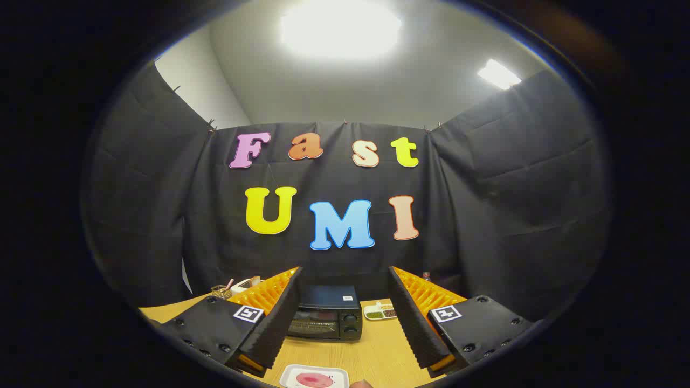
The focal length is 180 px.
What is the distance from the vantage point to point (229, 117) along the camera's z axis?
6.968 feet

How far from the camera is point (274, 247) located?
87.5 cm

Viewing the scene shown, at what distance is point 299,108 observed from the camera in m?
2.548

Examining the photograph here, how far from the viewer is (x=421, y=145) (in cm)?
123.3

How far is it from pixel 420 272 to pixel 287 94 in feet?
10.482

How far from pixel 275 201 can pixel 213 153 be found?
29.85 inches

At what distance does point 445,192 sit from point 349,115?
7.716 ft

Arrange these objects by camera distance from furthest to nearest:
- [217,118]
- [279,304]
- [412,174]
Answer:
[217,118] → [412,174] → [279,304]

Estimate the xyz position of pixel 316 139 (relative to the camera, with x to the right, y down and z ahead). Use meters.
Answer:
(-0.235, -0.501, 1.165)

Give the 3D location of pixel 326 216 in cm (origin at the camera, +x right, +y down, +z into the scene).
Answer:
(-12.5, 10.1, 97.3)

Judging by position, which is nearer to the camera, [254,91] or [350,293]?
[350,293]

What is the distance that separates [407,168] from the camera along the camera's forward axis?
1152 mm

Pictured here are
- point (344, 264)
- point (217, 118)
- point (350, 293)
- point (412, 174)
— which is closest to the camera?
point (350, 293)

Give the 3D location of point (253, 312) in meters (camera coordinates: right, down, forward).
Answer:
(-0.049, 0.066, 0.062)

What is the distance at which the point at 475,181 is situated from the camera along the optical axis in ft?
2.701

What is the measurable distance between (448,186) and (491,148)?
1.344ft

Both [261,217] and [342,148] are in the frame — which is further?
[342,148]

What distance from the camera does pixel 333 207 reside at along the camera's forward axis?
3.273 feet

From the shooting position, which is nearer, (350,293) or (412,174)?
(350,293)

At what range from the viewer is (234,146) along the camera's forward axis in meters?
1.075

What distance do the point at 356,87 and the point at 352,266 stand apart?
2.667 meters

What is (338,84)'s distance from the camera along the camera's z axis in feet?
6.912

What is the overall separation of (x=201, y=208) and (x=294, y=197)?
0.674 meters
